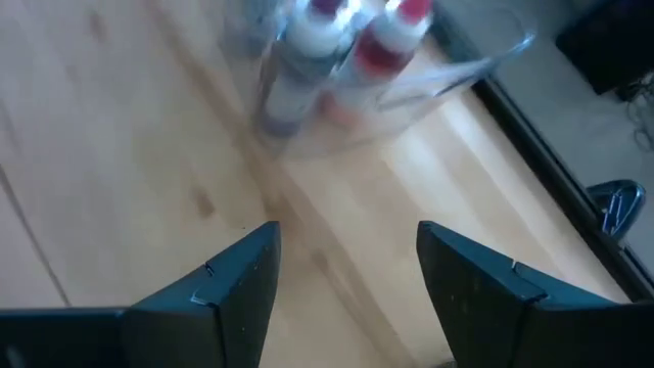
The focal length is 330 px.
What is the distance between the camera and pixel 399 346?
8.60 inches

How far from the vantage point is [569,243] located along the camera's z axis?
0.311m

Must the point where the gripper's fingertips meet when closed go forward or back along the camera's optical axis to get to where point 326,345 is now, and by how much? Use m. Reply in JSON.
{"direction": "forward", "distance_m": 0.093}

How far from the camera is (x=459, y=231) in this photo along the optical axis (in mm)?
270

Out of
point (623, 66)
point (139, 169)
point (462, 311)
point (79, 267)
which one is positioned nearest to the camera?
point (462, 311)

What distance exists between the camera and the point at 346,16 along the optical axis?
163 mm

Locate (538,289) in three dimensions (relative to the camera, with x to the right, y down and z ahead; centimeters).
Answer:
(4.0, 2.0, 6.2)

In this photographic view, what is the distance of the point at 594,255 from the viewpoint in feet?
1.039

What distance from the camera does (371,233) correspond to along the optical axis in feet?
0.788

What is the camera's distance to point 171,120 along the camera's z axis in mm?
216

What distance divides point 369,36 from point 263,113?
0.300 feet

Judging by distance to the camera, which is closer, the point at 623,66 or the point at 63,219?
the point at 63,219

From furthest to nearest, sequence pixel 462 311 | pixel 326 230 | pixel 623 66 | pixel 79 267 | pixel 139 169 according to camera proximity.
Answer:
pixel 623 66, pixel 326 230, pixel 139 169, pixel 79 267, pixel 462 311

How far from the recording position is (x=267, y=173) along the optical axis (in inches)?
8.96

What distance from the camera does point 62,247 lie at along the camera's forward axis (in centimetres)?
17.2

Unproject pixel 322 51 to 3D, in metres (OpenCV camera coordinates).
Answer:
(-0.002, -0.065, 0.163)

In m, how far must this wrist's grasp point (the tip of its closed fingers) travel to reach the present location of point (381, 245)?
0.136

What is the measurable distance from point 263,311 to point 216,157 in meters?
0.153

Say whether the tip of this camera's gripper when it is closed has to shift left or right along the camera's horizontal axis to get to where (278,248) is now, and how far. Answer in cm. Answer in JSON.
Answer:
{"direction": "left", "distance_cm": 2.5}

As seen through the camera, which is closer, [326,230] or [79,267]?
[79,267]

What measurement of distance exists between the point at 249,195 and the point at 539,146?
279mm

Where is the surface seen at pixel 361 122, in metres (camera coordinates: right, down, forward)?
(0.028, -0.050, 0.272)

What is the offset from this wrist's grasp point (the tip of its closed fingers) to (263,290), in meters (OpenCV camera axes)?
(-0.026, 0.009, -0.025)

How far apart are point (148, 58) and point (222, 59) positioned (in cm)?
4.9

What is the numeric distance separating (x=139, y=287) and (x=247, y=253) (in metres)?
0.133

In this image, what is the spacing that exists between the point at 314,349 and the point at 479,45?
33.1cm
